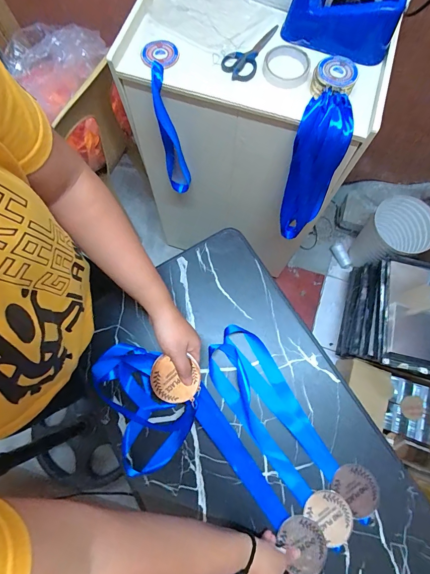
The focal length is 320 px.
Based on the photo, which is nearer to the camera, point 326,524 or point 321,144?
point 326,524

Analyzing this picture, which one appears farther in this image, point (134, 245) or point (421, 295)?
point (421, 295)

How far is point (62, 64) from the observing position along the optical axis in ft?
2.565

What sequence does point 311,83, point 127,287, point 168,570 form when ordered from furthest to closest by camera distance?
point 311,83, point 127,287, point 168,570

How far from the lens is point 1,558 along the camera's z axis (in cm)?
24.4

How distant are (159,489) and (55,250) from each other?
42.9 cm

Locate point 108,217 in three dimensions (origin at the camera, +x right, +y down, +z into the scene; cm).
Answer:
(-14.0, -9.2, 42.4)

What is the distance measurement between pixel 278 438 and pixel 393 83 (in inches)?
44.84

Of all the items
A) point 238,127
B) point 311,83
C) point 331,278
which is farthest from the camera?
point 331,278

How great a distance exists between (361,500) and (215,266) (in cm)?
46.8

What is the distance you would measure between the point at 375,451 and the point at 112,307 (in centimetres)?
53.4

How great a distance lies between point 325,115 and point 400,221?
26.85 inches

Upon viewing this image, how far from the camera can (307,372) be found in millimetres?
589

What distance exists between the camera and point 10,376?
27.5 centimetres

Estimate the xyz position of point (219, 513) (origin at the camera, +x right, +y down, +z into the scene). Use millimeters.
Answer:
(8, 363, 534)

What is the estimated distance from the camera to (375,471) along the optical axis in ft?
1.774

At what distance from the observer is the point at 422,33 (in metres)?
0.797

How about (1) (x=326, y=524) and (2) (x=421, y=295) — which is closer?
(1) (x=326, y=524)

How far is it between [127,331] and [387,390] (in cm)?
89.8

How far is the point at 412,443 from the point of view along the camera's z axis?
1105mm

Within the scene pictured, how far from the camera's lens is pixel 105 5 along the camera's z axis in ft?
3.229

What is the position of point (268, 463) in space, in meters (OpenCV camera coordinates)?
(0.091, 0.296, 0.553)

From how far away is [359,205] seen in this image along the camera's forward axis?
4.595 feet
